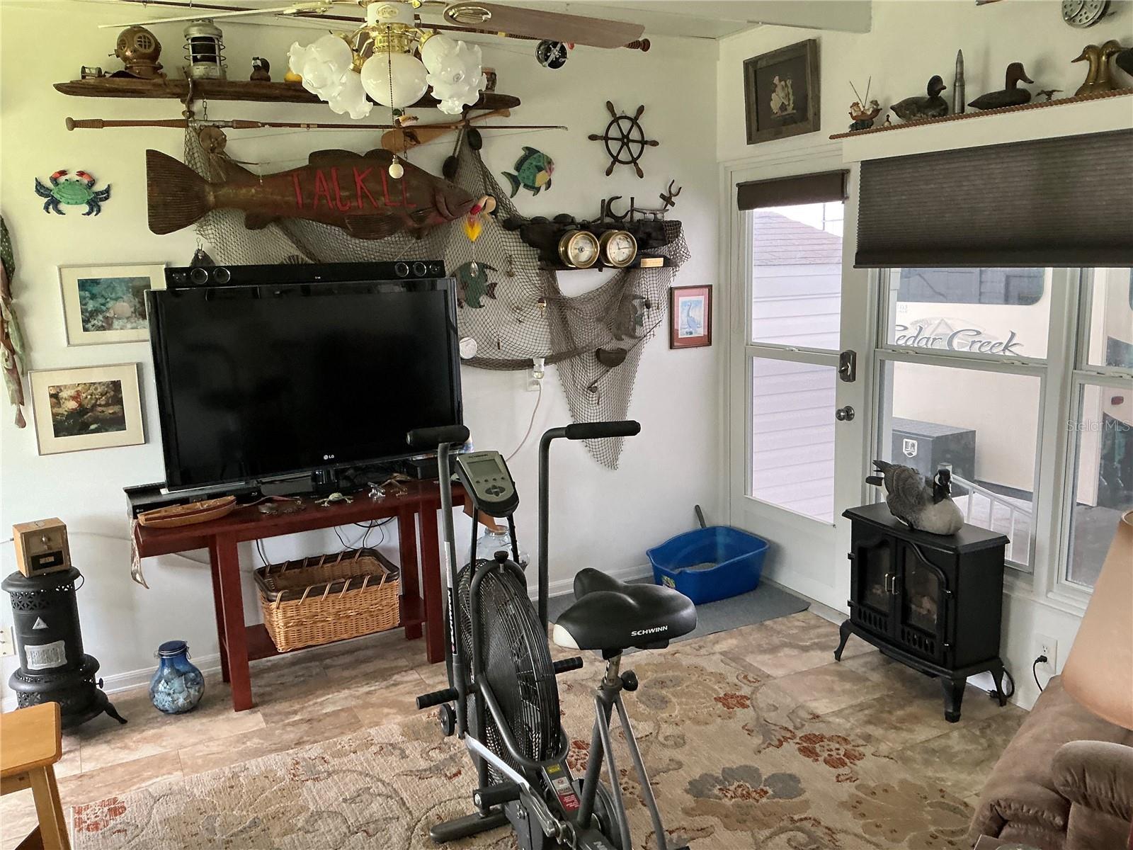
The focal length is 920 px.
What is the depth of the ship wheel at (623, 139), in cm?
421.0
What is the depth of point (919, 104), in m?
3.224
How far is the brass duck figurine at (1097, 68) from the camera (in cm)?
270.8
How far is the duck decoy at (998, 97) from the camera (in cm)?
298.6
